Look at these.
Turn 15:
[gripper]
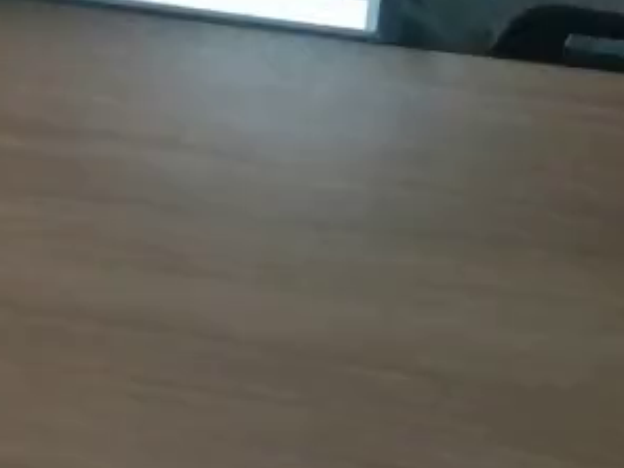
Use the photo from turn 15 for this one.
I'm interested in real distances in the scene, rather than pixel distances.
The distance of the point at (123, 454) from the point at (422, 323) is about 15.0cm.
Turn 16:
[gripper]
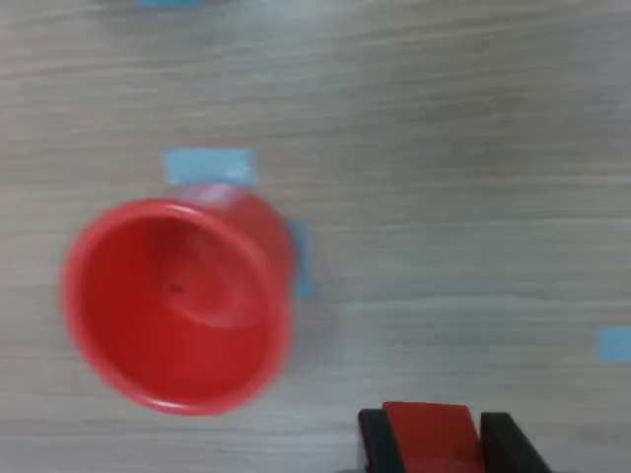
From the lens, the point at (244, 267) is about 31.3cm away.
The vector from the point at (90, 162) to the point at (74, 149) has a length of 1.1cm.
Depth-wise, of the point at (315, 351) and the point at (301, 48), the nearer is the point at (301, 48).
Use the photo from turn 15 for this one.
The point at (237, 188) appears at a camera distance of 56.1cm.
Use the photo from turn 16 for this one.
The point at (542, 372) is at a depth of 31.3cm.
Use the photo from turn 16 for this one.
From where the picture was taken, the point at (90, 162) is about 30.9cm away.
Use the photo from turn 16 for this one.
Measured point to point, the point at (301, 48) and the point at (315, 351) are 15.7cm apart.
